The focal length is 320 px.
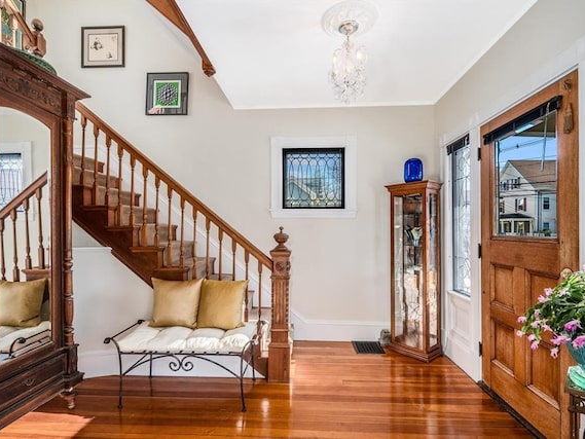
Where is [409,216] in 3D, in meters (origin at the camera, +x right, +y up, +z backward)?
(1.19, 0.03, -3.24)

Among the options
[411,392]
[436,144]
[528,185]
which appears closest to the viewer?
[528,185]

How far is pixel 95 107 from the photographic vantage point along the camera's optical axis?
368 centimetres

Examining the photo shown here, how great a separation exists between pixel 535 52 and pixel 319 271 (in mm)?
2567

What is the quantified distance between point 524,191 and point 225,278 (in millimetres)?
2676

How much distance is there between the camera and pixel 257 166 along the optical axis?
3.60m

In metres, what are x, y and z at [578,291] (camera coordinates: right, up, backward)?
(1.06, -0.27, -1.18)

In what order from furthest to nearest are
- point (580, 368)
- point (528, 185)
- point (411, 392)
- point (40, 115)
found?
1. point (411, 392)
2. point (528, 185)
3. point (40, 115)
4. point (580, 368)

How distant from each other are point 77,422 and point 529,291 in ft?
10.1

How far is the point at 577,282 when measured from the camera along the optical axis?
122 centimetres

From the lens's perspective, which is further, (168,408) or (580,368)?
(168,408)

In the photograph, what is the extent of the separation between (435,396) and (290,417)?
113 centimetres

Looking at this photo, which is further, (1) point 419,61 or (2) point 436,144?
(2) point 436,144

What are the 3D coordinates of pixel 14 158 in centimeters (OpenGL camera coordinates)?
(-128, 28, -147)

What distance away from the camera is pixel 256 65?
2.69 m

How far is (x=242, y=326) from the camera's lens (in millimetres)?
2638

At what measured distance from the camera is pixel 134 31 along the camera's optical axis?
366cm

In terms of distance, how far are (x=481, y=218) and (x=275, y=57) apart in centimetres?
209

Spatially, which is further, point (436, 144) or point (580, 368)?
point (436, 144)

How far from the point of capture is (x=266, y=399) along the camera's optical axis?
7.71 ft

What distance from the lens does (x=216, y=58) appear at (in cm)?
259

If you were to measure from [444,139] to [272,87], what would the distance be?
1782mm

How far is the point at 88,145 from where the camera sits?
3618 mm
